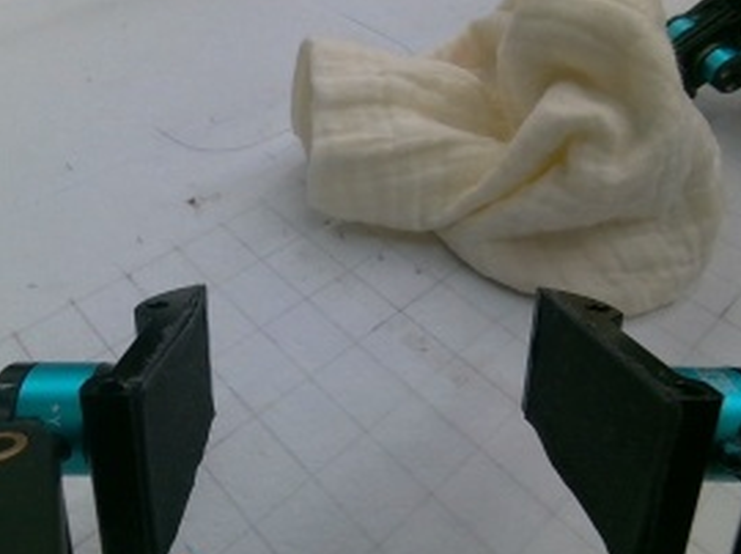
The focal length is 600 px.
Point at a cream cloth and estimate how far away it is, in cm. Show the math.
Position in the image: (520, 143)
Edge pixels: (339, 217), (696, 109)
Apparent size = sqrt((696 - 339)^2 + (217 - 109)^2) = 373 px
True size: about 11.2 cm
Distance = focal length * true size / apparent size = 600 * 11.2 / 373 = 18.0 cm
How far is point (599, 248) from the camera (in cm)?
19.1
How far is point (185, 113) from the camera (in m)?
0.27
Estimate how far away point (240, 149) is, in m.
0.26
